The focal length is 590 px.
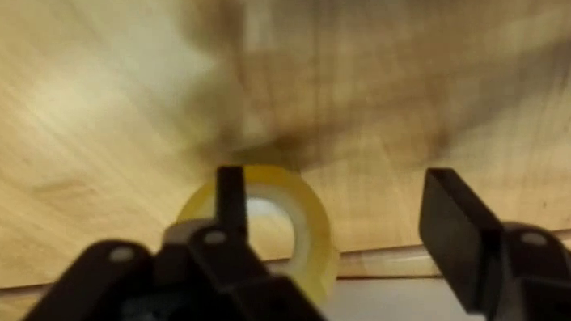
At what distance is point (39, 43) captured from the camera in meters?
0.117

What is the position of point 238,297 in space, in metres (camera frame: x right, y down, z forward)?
(-0.008, 0.022, 0.096)

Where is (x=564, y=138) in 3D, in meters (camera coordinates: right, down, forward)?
(0.073, -0.006, 0.164)

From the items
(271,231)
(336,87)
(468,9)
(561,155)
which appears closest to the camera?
(468,9)

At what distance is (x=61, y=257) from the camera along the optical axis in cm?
23.5

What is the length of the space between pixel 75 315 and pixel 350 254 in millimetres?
164

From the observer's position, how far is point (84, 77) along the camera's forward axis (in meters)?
0.129

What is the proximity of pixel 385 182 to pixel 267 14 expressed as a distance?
8.5 centimetres

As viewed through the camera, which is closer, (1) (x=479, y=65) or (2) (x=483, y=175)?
(1) (x=479, y=65)

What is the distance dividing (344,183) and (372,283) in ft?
0.317

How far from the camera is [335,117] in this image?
14.9cm

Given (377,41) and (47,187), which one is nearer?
(377,41)

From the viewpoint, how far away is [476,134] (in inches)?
6.28

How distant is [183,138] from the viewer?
15.5cm

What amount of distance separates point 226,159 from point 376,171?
0.044m

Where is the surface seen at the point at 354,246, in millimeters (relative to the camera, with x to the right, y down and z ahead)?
(26, 33, 234)

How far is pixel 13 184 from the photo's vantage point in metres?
0.175

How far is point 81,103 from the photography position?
0.451 feet

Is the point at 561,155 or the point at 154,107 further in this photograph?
the point at 561,155

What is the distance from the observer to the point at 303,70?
5.16 inches

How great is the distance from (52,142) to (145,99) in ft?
0.114

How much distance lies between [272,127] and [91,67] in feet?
0.159

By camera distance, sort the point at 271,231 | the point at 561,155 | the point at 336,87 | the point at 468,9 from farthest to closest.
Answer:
the point at 271,231 → the point at 561,155 → the point at 336,87 → the point at 468,9
